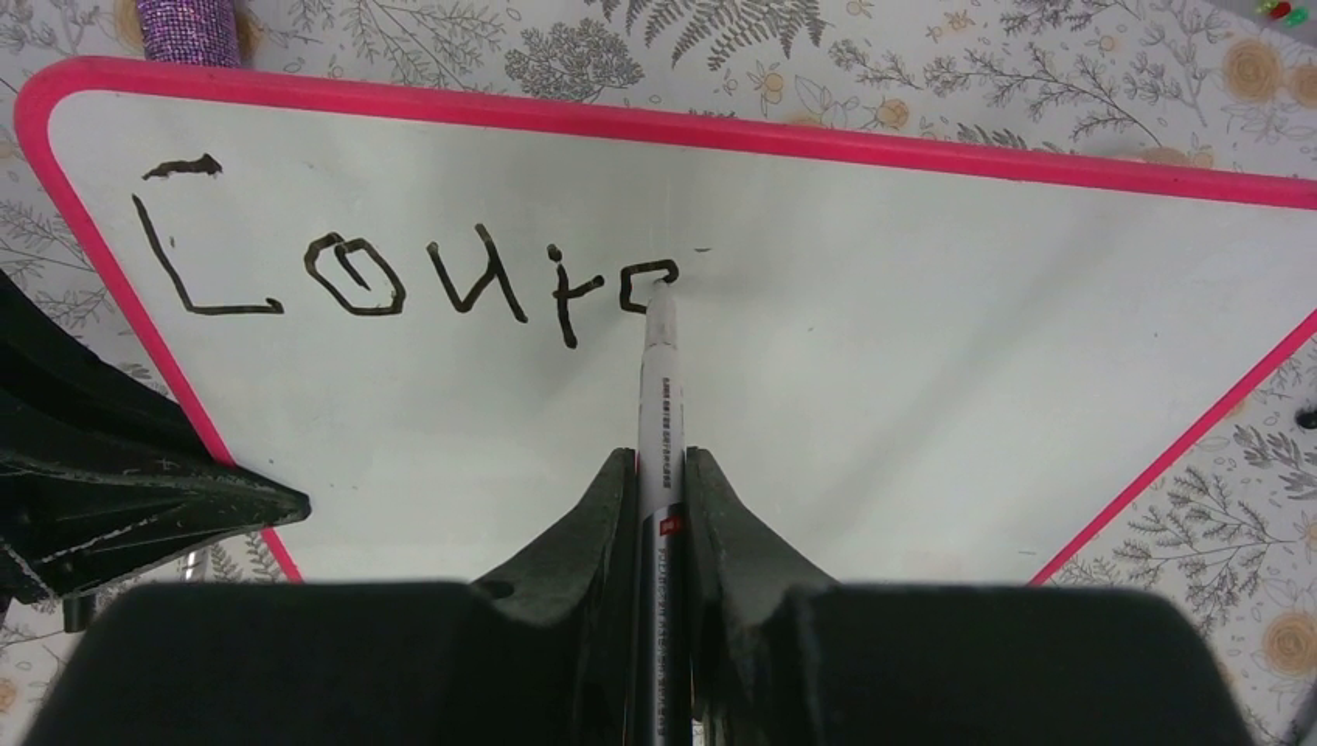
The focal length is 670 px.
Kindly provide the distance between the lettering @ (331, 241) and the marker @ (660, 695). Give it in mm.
They're about 143 millimeters apart.
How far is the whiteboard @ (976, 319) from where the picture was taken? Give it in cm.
I'd estimate 19.5 centimeters.
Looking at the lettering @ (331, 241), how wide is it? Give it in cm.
2.8 centimeters
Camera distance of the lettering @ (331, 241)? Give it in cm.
Close to 17.4 centimeters.
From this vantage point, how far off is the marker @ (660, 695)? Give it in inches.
3.6 inches.
